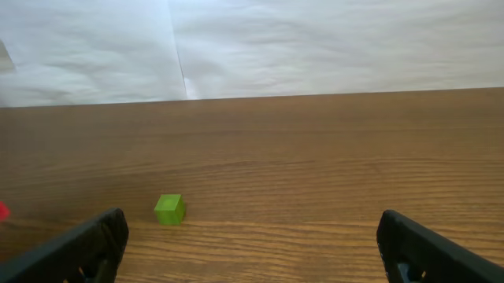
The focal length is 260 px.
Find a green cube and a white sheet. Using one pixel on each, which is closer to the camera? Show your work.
Green cube: at (169, 210), depth ≈ 30.7 cm
White sheet: at (315, 47), depth ≈ 56.2 cm
Compare the depths: 30.7 < 56.2
Closer to the camera: green cube
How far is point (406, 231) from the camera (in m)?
0.075
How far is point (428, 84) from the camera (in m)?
0.587
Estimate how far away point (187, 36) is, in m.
0.571
